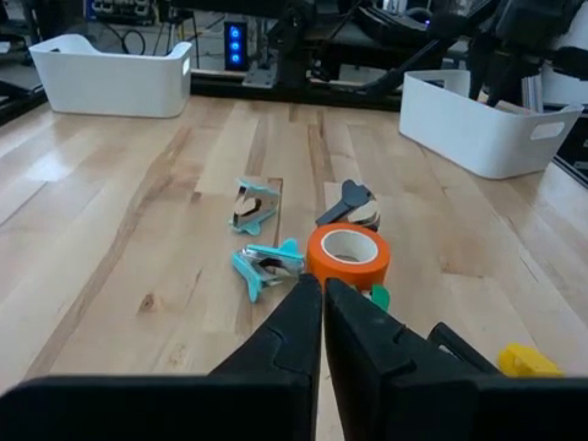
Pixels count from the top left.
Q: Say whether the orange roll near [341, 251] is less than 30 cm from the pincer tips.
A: Yes.
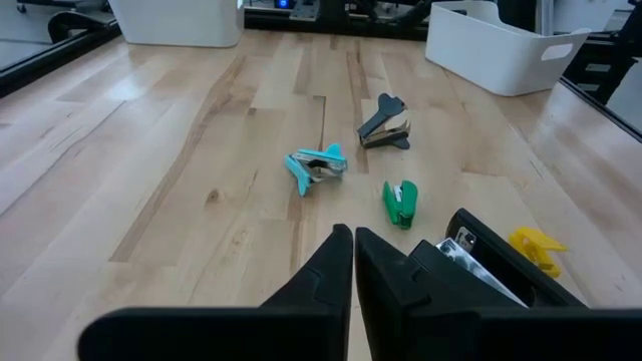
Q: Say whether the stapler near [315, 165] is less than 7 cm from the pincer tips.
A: No.
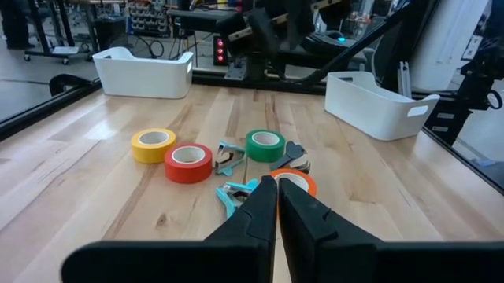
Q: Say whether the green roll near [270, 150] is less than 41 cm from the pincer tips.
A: Yes.
